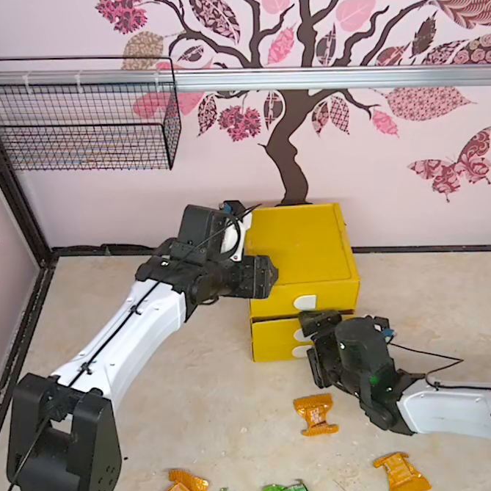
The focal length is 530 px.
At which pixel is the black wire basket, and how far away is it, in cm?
(6, 115), 107.0 cm
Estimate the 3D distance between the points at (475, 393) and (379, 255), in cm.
68.8
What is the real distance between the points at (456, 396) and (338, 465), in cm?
35.5
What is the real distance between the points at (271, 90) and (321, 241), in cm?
31.1
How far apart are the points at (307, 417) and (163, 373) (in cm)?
29.2
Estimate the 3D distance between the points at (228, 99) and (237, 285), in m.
0.42
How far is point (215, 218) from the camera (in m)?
0.71
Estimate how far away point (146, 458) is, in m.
0.92
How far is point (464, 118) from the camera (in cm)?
103.1
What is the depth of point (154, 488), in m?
0.89
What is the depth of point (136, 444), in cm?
93.9
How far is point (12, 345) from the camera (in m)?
1.13
